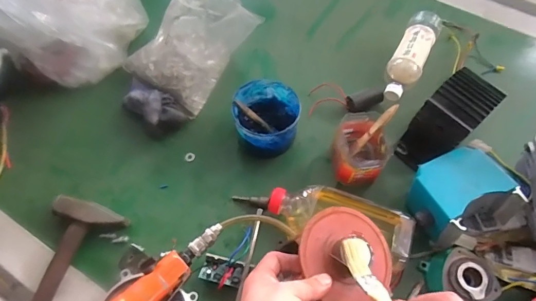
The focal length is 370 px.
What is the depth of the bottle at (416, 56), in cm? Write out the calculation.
Opposite edges: (432, 12), (387, 100)
True span ≈ 19.7 cm
Span in the image = √((432 - 387)² + (100 - 12)²) = 99 px
Depth = focal length · true span / span in the image = 370 · 19.7 / 99 = 73.6 cm
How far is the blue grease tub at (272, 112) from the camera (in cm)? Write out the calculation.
Opposite edges: (265, 79), (265, 157)
True span ≈ 14.2 cm
Span in the image = 157 - 79 = 78 px
Depth = focal length · true span / span in the image = 370 · 14.2 / 78 = 67.4 cm
